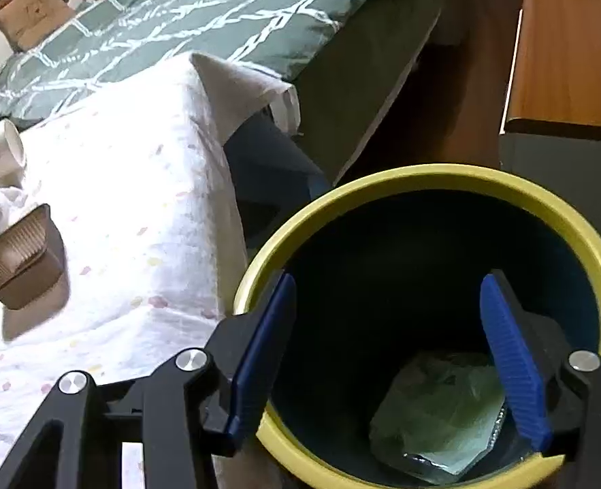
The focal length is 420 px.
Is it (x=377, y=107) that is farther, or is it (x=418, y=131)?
(x=418, y=131)

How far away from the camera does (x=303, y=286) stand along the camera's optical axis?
310mm

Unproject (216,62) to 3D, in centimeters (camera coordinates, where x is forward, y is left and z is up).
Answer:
(41.9, 9.8, 19.1)

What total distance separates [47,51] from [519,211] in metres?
2.257

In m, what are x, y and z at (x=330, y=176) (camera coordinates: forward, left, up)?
(1.017, -0.073, 0.166)

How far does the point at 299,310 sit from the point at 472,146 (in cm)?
127.8

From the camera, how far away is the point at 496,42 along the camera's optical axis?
1.784 meters

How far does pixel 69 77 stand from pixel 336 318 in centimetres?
146.8

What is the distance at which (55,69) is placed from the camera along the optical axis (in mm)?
1506

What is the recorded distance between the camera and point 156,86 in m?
0.381

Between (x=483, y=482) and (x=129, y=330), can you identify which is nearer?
(x=483, y=482)

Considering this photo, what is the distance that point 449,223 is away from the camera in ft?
1.002

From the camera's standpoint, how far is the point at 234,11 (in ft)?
3.733

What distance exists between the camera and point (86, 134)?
37.9 cm

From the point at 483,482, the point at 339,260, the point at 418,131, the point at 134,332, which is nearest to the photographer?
the point at 483,482

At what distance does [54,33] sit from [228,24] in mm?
1479

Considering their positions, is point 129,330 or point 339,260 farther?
point 339,260

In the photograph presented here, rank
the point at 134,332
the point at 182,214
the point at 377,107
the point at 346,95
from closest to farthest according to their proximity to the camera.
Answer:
the point at 134,332
the point at 182,214
the point at 346,95
the point at 377,107

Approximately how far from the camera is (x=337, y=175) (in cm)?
104.1

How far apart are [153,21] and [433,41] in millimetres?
1400

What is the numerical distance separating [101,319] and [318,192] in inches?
15.71

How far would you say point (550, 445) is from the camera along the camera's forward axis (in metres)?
0.060

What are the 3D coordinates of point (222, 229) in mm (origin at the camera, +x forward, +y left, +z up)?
(295, 56, 9)
